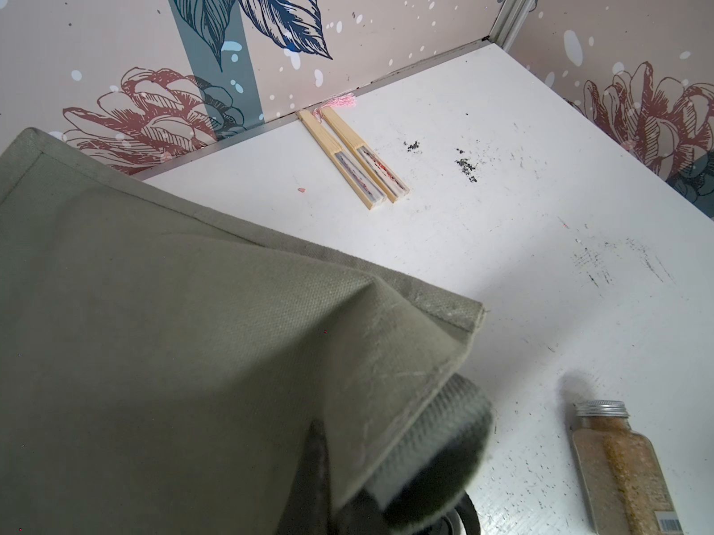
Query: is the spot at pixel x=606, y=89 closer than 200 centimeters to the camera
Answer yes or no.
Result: yes
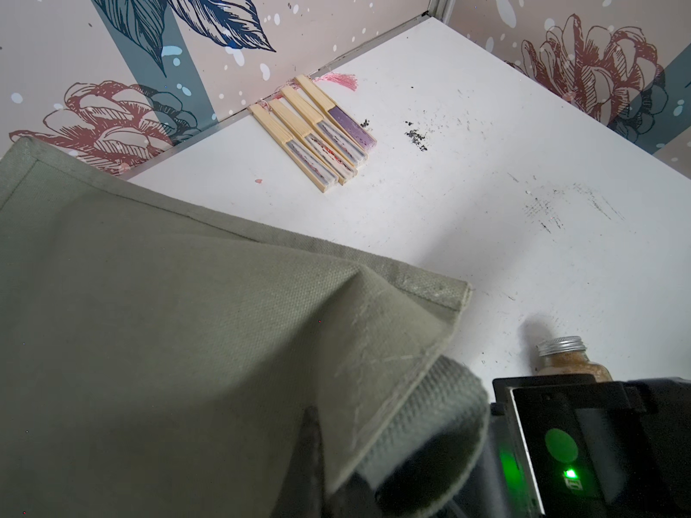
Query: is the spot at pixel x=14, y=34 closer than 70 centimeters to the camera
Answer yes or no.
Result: yes
